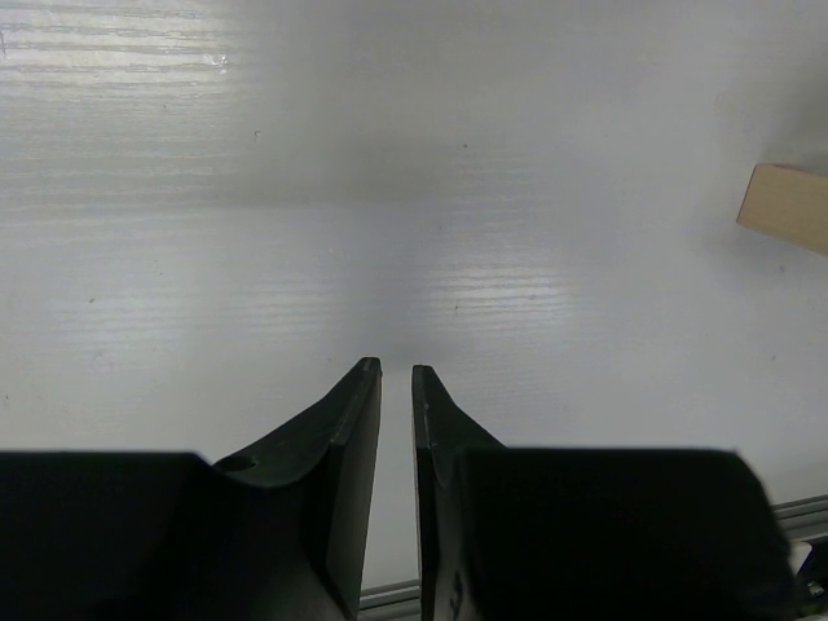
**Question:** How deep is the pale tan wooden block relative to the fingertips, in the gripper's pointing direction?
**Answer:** Approximately 10.3cm.

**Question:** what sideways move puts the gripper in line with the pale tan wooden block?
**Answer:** 17.2cm to the right.

